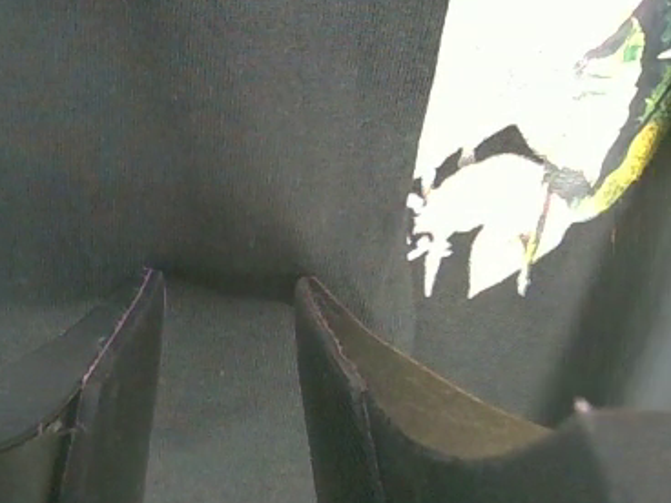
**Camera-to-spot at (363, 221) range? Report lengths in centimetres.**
15.5

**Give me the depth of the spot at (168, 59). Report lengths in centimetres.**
12.1

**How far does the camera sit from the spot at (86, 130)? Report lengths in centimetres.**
12.4

